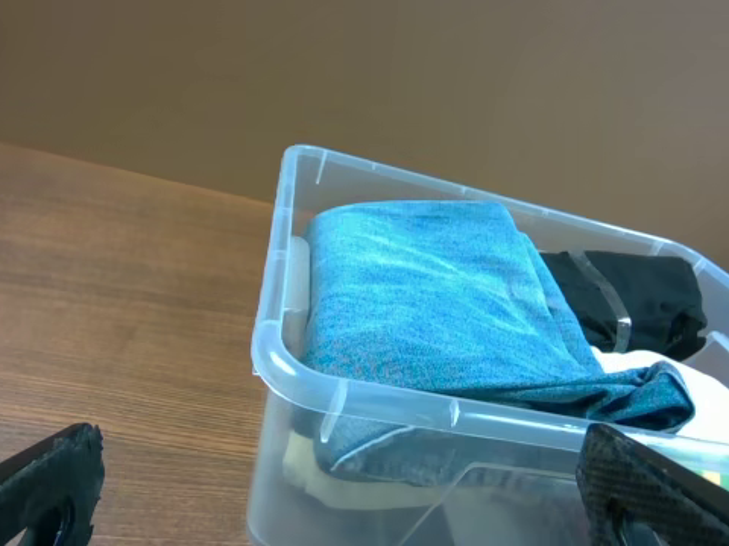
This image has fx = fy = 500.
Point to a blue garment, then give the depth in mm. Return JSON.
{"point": [427, 304], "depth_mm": 270}
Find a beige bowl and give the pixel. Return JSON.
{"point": null}
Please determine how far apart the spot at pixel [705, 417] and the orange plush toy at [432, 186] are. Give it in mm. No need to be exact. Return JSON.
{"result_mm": null}
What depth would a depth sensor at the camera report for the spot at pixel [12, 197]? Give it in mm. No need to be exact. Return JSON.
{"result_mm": 449}
